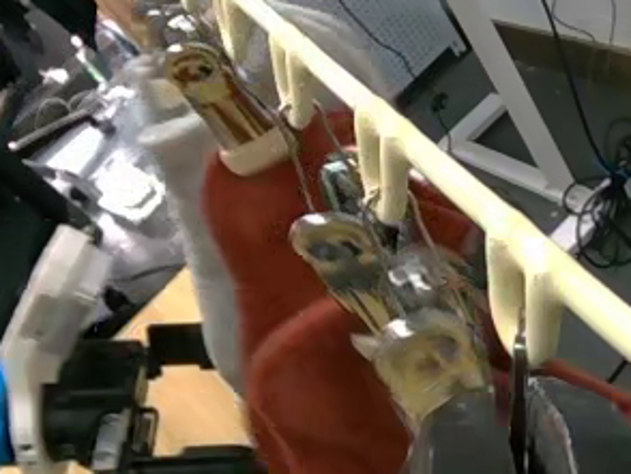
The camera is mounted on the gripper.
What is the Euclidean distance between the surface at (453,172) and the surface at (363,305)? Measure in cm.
3.4 cm
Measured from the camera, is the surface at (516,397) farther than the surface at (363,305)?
No
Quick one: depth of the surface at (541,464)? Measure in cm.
7.7 cm
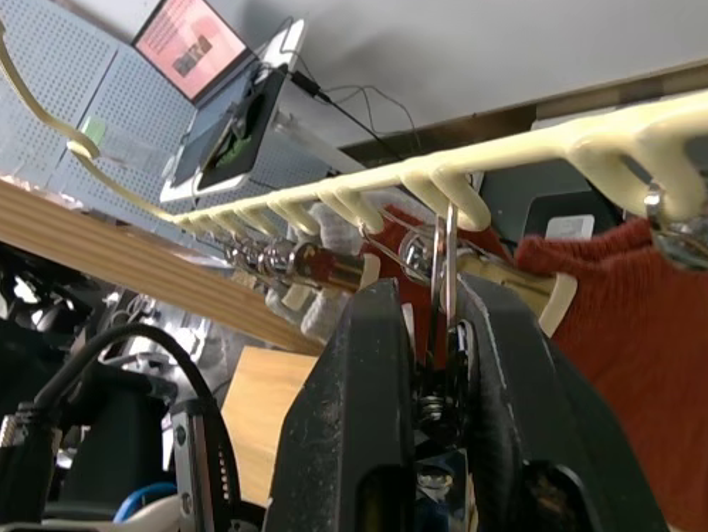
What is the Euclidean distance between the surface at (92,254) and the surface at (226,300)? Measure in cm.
13.5 cm
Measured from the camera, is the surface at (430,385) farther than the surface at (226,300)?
No
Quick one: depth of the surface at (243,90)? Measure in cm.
121.2 cm
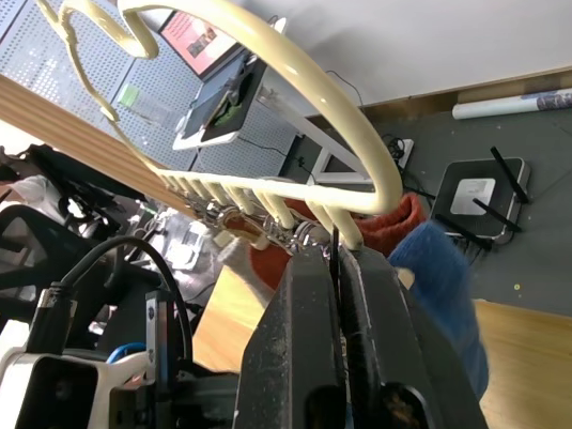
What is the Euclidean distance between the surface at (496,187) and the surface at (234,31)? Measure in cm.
113.1 cm
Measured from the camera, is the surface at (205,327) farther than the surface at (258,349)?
Yes
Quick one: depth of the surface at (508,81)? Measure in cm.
117.8 cm
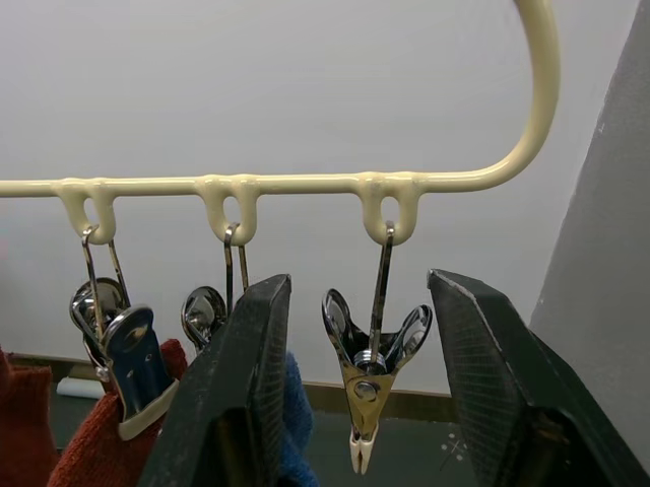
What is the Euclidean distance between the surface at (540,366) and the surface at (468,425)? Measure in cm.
2.2 cm
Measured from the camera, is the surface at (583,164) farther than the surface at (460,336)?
Yes
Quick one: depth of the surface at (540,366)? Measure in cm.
6.5 cm
